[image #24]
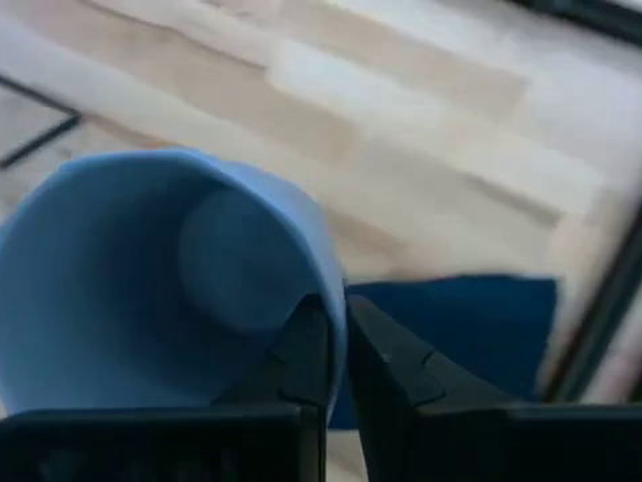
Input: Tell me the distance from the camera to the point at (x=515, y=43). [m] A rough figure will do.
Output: Its depth is about 0.36 m.
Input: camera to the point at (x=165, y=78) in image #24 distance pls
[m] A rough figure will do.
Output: Depth: 0.40 m.
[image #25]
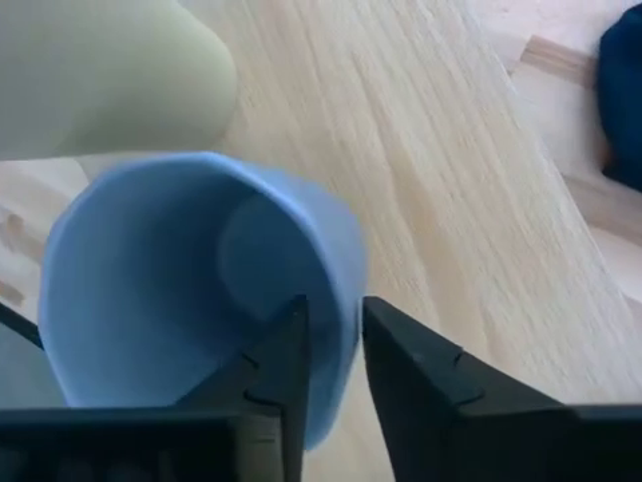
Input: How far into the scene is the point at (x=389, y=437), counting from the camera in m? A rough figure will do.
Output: I'd say 0.09 m.
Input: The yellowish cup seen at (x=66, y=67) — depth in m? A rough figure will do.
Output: Roughly 0.10 m from the viewpoint.
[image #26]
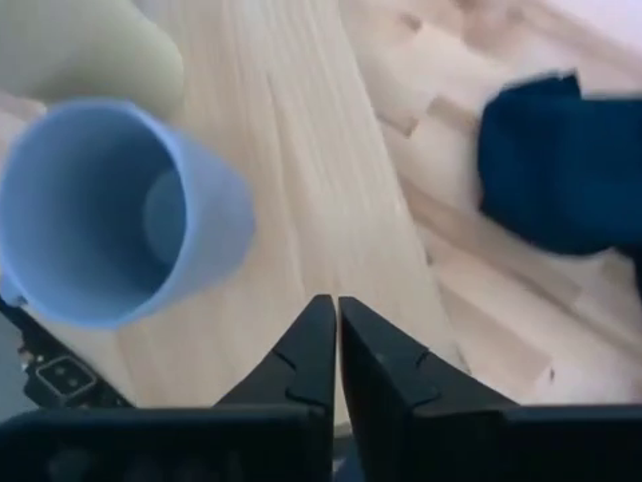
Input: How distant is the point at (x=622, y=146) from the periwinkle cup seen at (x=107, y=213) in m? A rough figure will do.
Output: I get 0.35 m.
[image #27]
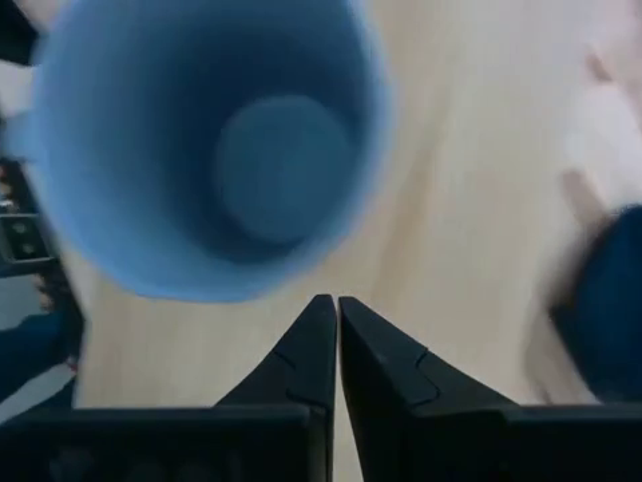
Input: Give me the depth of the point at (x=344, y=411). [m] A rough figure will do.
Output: Around 0.19 m.
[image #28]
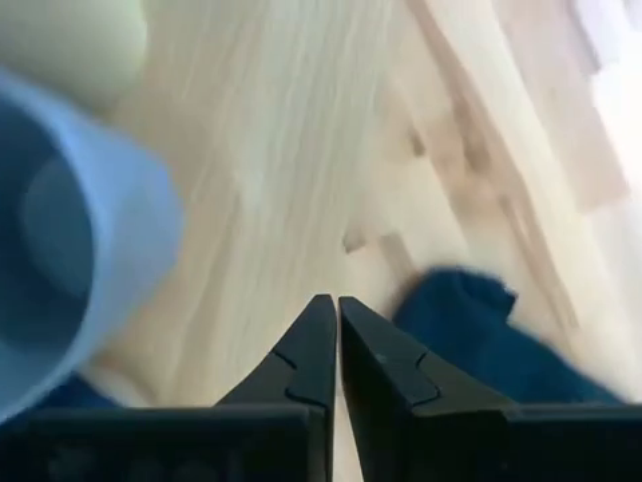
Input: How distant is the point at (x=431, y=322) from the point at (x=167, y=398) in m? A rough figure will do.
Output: Close to 0.20 m.
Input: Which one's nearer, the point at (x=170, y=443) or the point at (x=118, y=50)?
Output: The point at (x=170, y=443), by the look of it.
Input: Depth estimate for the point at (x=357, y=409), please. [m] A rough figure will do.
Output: The point at (x=357, y=409) sits about 0.09 m away.
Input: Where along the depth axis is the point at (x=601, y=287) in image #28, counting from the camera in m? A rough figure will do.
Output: That's 0.35 m.
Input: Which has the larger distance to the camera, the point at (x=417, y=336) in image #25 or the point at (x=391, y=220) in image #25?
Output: I'd go with the point at (x=391, y=220) in image #25.
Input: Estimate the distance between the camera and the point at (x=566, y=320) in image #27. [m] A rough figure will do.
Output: About 0.30 m from the camera.
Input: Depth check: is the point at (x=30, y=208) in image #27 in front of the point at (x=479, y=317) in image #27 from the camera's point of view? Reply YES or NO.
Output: NO
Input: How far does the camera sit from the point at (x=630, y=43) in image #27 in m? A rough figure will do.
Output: Approximately 0.31 m.
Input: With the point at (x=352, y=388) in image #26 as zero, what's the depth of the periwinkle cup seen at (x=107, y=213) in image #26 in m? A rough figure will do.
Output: Around 0.13 m deeper.
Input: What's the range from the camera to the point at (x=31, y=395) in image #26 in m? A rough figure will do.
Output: Somewhere near 0.39 m.
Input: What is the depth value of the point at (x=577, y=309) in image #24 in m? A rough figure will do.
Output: I'd say 0.35 m.
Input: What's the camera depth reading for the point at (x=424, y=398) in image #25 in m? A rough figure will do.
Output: Somewhere near 0.07 m.
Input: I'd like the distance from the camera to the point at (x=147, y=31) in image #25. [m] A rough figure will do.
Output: Close to 0.13 m.
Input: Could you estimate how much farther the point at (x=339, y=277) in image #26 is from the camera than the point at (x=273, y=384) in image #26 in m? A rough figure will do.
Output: by 0.18 m
